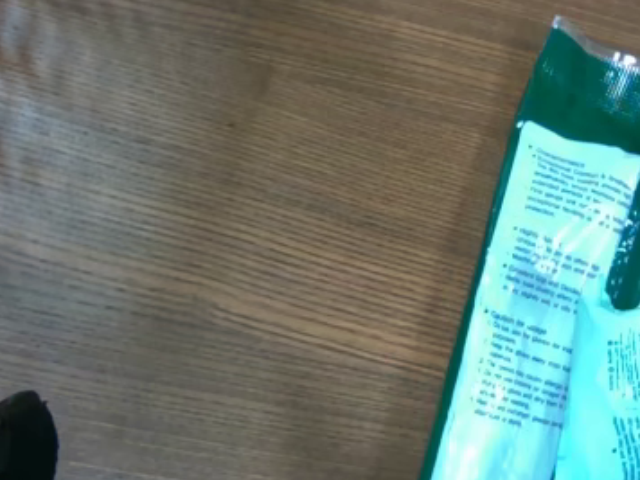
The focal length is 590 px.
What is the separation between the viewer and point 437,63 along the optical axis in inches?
9.31

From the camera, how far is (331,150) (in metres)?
0.232

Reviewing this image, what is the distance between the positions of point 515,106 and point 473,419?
0.127m

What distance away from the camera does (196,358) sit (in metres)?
0.223

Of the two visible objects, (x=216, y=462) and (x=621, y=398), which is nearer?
(x=621, y=398)

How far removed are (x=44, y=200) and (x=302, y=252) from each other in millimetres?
97

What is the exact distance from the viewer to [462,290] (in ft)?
0.749

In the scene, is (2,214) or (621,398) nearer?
(621,398)

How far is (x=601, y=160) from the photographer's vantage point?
0.222 metres

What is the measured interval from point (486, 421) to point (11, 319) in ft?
0.572

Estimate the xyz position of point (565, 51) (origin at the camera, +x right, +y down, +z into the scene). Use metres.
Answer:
(0.103, -0.079, 0.231)

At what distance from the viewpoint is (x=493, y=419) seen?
20.8cm

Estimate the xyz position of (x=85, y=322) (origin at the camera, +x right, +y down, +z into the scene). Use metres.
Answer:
(-0.084, 0.030, 0.223)

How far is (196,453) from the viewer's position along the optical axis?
0.722ft

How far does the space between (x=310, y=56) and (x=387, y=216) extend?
0.236ft

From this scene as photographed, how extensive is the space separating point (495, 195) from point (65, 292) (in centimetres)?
16.4

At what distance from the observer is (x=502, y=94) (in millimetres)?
236

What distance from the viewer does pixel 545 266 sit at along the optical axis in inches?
8.49

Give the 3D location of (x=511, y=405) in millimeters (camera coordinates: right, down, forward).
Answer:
(70, 61, 209)

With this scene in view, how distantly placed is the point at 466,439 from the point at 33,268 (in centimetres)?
16.8
